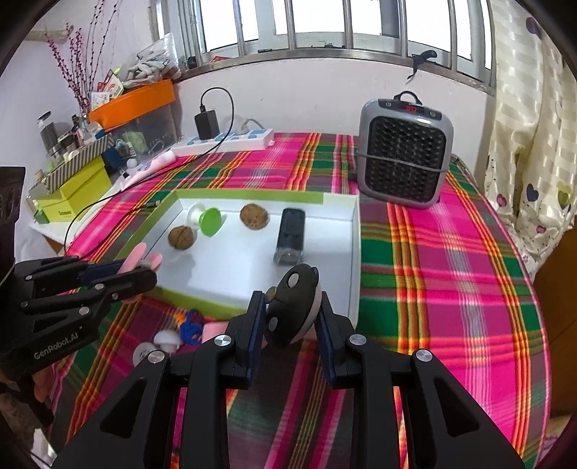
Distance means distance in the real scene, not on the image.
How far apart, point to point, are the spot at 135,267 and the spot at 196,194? 159 mm
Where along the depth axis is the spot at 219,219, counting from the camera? 250 mm
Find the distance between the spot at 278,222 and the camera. 255 mm
